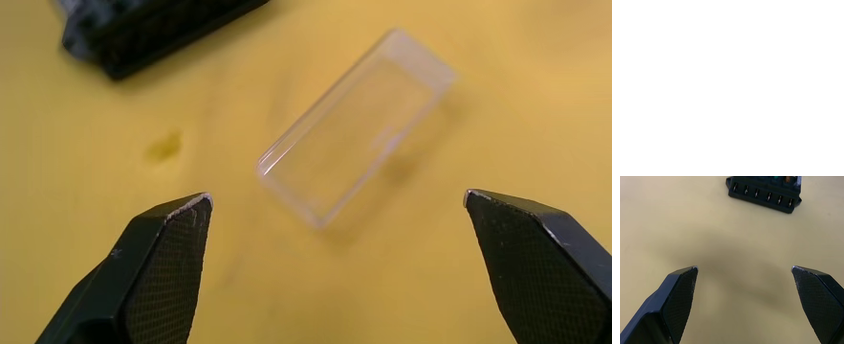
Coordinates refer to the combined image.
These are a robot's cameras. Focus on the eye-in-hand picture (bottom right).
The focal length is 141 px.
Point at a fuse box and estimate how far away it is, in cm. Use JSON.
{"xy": [765, 192], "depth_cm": 19.5}
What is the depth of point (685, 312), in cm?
7.7
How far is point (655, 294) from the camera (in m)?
0.062
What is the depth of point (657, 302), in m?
0.059
